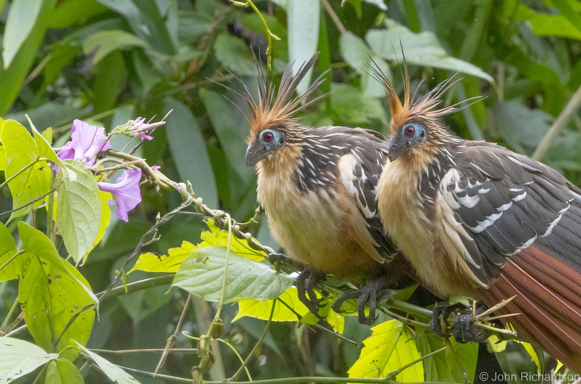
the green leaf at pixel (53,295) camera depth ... 100.2 cm
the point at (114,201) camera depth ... 110.8 cm
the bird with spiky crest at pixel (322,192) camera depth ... 116.8 cm
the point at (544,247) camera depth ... 110.5 cm
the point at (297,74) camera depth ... 123.1 cm
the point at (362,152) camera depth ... 121.3 cm
